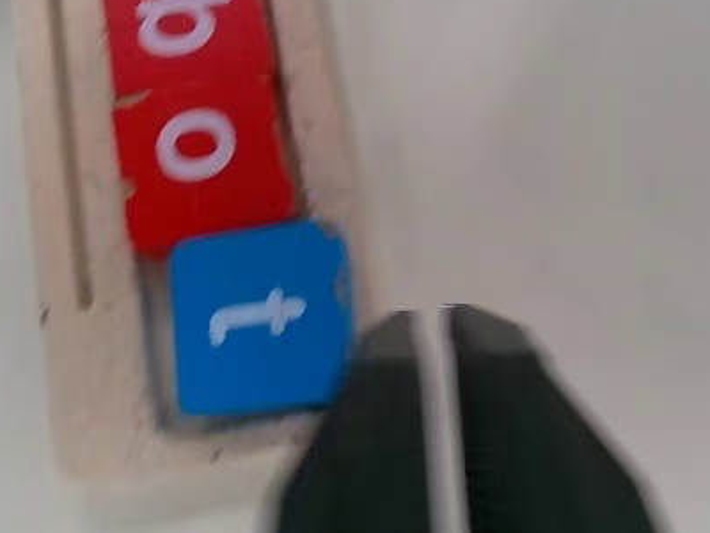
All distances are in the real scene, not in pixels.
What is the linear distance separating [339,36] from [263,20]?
0.016 metres

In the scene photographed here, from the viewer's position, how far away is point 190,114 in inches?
5.11

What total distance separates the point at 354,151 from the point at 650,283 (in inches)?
2.47

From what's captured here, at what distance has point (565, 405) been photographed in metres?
0.073

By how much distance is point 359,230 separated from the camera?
0.129 m

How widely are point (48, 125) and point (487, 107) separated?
0.279ft

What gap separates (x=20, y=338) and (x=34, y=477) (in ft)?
0.084

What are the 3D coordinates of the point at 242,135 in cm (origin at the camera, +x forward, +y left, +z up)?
(12.8, 2.0, 2.4)

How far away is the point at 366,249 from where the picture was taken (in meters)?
0.130

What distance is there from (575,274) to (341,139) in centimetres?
5.2

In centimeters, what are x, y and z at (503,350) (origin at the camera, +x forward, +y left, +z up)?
(7.9, -1.7, -1.0)

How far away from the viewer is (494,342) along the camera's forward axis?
8.2cm

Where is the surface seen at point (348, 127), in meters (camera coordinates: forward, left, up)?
(0.138, 0.001, 0.027)

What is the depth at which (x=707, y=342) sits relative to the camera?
0.422 ft

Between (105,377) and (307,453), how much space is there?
0.221ft

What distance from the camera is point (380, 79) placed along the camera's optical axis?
0.461ft

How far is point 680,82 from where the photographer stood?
0.144 metres

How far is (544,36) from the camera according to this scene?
0.484 ft
